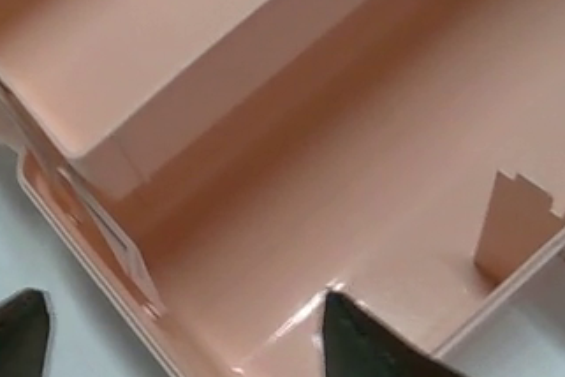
Input: Which way should the end effector shift to line up with the pink toolbox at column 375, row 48, left or right?
A. right
B. left
Output: A.
Input: How far forward is the pink toolbox, measured from the fingertips along where the gripper points?
A. 12.0 inches
B. 8.5 inches
Output: A.
